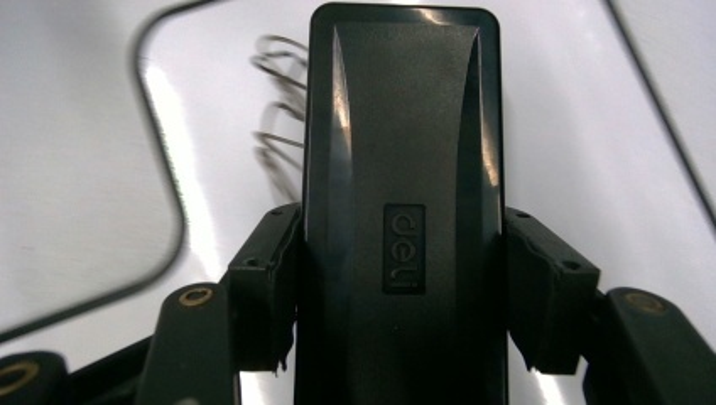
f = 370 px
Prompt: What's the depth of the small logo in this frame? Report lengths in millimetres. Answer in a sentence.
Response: The small logo appears at a camera distance of 77 millimeters.

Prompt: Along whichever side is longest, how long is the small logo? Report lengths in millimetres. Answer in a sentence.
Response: The length of the small logo is about 18 millimeters.

